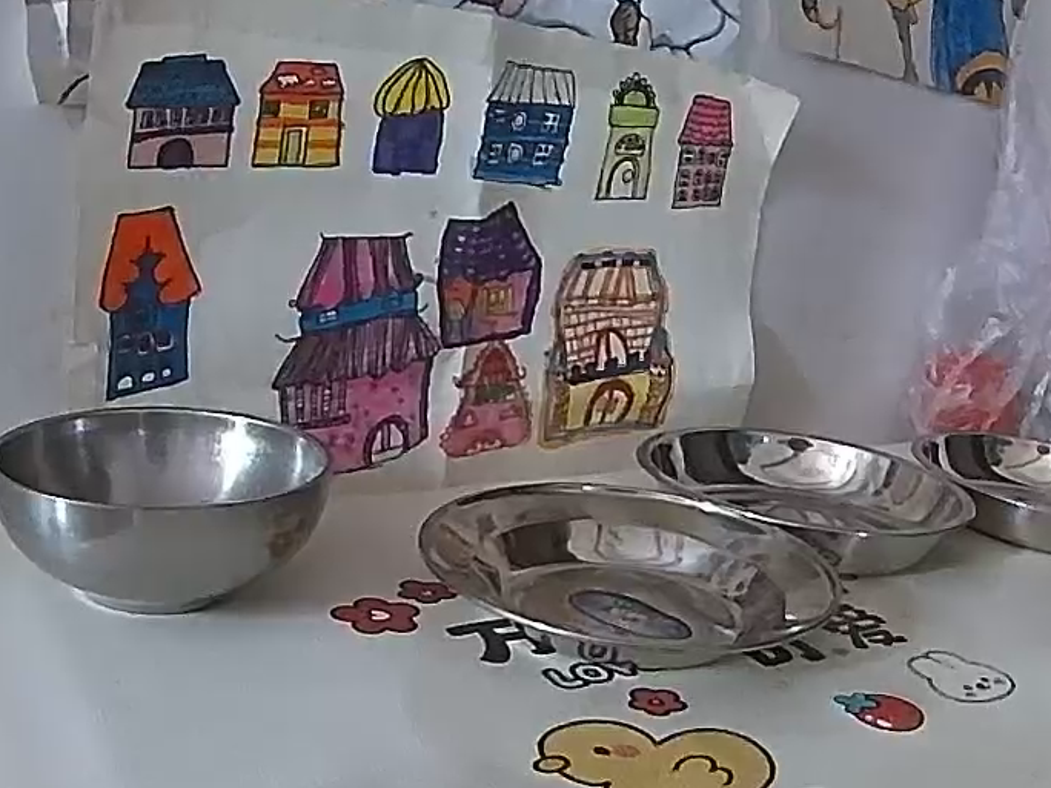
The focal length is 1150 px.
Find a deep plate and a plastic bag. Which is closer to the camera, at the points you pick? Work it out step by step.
Deep plate: at (672, 581), depth: about 45.2 cm
Plastic bag: at (1004, 324), depth: about 60.2 cm
Depths: 45.2 < 60.2
Answer: deep plate
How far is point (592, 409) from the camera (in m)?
0.578
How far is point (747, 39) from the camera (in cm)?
55.7
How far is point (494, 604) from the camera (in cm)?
39.2
